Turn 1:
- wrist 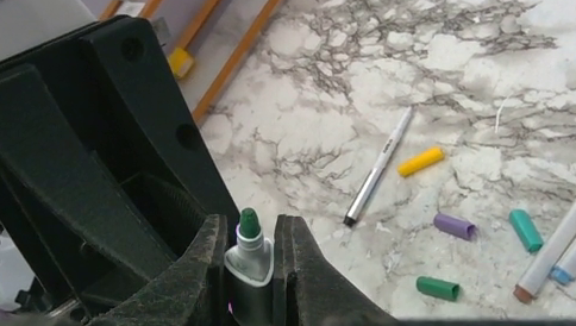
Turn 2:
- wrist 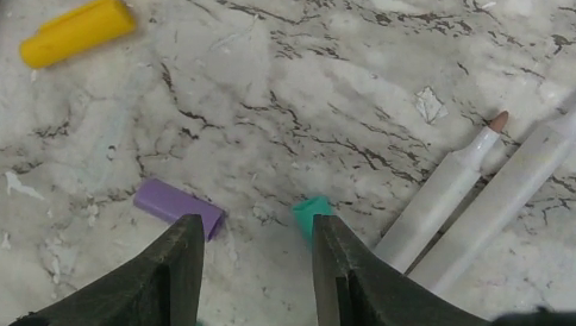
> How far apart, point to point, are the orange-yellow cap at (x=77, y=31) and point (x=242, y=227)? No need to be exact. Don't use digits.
three inches
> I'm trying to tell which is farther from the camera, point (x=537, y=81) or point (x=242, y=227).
point (x=242, y=227)
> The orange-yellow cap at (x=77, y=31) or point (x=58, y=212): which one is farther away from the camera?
point (x=58, y=212)
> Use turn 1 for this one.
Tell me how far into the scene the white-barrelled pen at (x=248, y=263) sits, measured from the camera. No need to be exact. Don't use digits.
five inches
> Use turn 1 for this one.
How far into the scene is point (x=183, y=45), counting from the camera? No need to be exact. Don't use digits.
thirty-three inches
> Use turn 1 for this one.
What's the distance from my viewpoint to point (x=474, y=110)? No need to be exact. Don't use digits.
eighteen inches
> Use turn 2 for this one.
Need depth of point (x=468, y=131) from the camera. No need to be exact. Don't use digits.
seven inches
